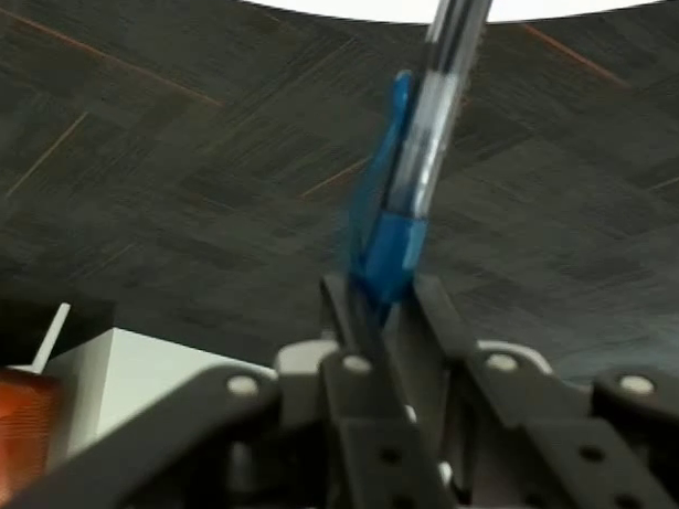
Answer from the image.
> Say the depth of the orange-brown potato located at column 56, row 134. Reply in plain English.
I'd need a view that shows the orange-brown potato, and this one doesn't.
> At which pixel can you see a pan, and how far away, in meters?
I don't see any pan in this image.
